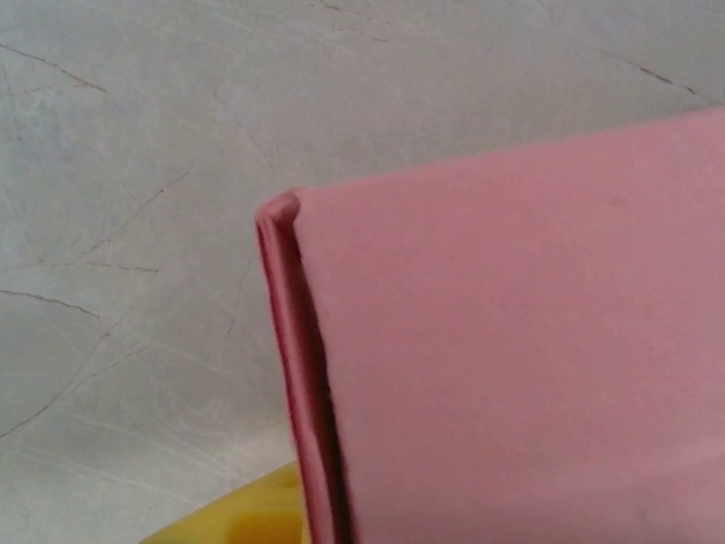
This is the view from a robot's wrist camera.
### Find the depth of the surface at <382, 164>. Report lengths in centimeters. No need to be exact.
Around 15cm

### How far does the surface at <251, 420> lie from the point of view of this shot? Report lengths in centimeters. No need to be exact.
Around 14cm

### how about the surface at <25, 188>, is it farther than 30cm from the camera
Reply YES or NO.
NO

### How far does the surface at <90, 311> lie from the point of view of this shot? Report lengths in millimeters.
Around 134mm

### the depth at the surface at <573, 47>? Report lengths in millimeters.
Around 155mm

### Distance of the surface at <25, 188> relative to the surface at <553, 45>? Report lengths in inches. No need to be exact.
Around 6in

